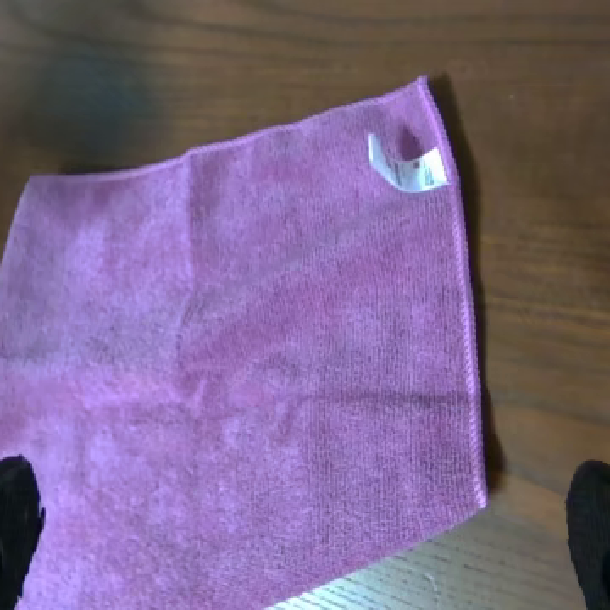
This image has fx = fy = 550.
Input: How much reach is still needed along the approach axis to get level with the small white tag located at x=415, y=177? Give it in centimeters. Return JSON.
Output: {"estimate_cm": 16.4}
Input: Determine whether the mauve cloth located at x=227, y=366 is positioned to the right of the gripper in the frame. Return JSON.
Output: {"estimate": false}
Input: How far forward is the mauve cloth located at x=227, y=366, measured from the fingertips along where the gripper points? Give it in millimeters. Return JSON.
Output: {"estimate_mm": 153}
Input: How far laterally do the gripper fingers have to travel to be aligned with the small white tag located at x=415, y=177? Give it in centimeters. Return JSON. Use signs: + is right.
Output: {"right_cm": 5.0}
